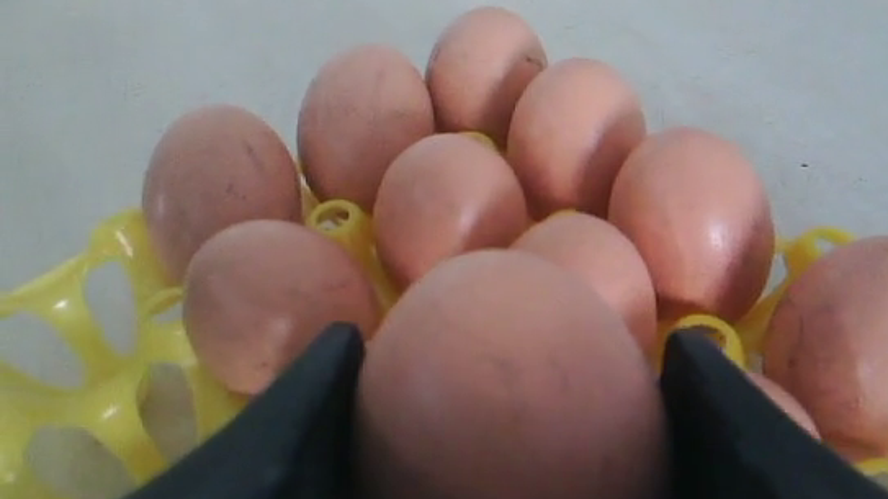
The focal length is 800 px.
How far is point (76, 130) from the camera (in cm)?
35.0
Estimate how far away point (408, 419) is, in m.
0.090
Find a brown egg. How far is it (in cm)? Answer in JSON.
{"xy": [511, 432], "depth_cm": 8.8}
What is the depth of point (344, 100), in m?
0.238
